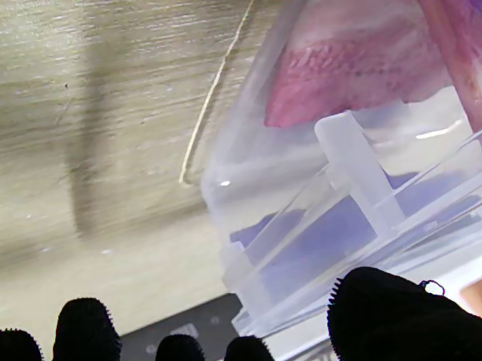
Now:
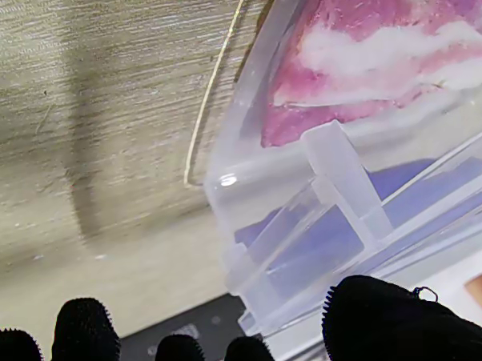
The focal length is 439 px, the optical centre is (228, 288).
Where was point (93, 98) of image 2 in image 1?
[111, 92]
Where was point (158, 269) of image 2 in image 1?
[162, 266]
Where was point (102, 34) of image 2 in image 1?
[124, 31]
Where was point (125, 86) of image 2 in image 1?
[142, 82]
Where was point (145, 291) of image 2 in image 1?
[147, 288]
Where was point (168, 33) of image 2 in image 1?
[187, 31]
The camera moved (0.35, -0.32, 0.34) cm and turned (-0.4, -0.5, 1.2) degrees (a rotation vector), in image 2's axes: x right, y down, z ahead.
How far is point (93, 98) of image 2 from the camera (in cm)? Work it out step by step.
Same point in image 1: (111, 92)
Lens distortion: small
Without the rotation = (111, 92) rotated by (0.4, 0.5, -1.2) degrees = (111, 91)
Shift in x = 111 - 93 = 18 px
Pixels from centre = 111 - 228 = -117 px
Depth = (focal length * move right - pixels from centre * move ahead) / shift = (439 * 0.35 - (-117) * 0.34) / 18 = (153.65 - (-39.78)) / 18 = 193.43 / 18 = 10.7 cm
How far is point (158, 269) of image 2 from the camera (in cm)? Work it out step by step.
Same point in image 1: (162, 266)
Lens distortion: small
Without the rotation = (162, 266) rotated by (0.4, 0.5, -1.2) degrees = (165, 264)
Shift in x = 165 - 158 = 7 px, too small to triangulate
Estimated depth: about 27.8 cm
